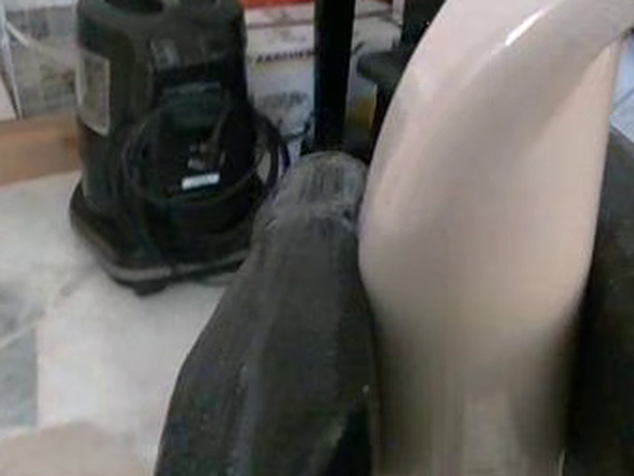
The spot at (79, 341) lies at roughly 107.6 centimetres from the camera.
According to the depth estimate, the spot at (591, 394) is 6.5 centimetres from the camera.
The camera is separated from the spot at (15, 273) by 117.8 centimetres.
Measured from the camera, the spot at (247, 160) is 107.8 centimetres away.
